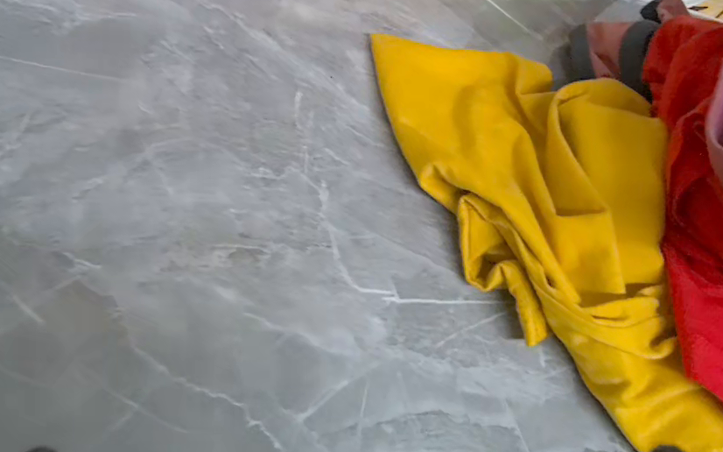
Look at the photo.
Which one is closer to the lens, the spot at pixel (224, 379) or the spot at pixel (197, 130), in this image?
the spot at pixel (224, 379)
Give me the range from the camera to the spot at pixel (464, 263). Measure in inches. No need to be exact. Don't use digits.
thirteen inches
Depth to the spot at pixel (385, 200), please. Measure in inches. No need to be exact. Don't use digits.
thirteen inches
